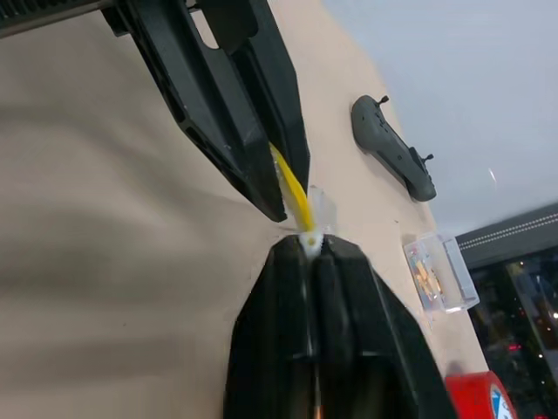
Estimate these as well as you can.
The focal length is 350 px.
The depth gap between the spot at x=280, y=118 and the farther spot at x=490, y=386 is 10.7 inches.
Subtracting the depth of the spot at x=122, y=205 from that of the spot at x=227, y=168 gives -2.1 inches.
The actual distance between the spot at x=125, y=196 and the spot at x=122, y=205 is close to 0.2 inches.
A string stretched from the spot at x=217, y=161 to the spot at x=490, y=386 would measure 16.6 inches.
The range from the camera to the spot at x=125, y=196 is 6.0 inches.
